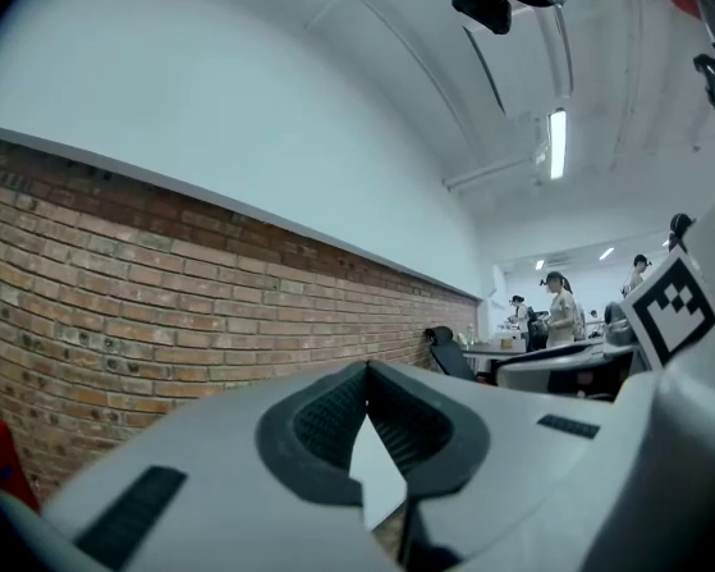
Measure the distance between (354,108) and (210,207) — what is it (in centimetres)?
111.8

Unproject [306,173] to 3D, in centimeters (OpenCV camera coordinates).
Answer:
(-21.8, -46.8, 71.7)

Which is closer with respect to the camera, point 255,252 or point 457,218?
point 255,252

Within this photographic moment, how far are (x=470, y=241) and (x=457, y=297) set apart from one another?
105.8 cm

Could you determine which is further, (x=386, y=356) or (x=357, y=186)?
(x=386, y=356)

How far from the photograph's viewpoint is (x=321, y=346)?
2.871 feet

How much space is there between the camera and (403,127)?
1.484m

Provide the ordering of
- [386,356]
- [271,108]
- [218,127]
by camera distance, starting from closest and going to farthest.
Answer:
[218,127] → [271,108] → [386,356]

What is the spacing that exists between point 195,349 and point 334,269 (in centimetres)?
68.1

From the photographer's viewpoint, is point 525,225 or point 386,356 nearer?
point 386,356

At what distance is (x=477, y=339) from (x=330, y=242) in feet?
8.073

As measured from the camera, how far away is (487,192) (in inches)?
101.48

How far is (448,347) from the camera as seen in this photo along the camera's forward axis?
5.003 ft

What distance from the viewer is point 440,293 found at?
6.294ft

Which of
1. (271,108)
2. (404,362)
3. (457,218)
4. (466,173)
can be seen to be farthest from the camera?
(457,218)

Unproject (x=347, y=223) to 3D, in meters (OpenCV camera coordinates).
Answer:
(-0.049, -0.291, 0.864)

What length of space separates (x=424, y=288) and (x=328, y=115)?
1461 millimetres

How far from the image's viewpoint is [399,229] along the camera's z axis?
119.8 cm

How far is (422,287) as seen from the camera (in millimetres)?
1632

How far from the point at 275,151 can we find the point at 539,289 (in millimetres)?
6336

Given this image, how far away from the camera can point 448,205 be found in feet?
6.865

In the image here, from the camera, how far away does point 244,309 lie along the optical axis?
25.84 inches

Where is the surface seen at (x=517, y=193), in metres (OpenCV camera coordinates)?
(2.791, -1.563, 2.535)
